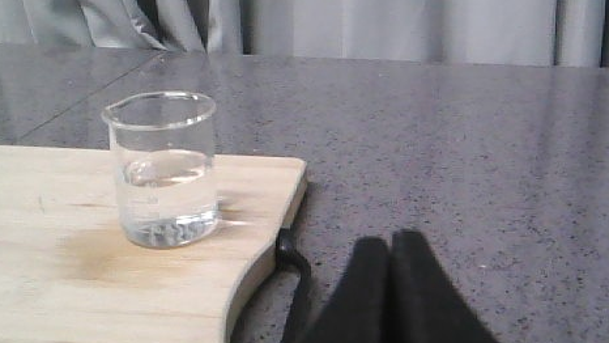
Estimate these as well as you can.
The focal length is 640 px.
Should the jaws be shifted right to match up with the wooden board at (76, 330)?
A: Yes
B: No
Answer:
B
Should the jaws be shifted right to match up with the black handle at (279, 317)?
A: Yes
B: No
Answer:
B
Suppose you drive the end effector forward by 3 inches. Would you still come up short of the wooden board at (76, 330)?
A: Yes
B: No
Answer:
A
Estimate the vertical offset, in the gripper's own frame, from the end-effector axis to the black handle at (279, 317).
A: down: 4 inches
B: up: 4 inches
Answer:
A
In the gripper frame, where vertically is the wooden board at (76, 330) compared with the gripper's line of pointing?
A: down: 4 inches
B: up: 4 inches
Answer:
A
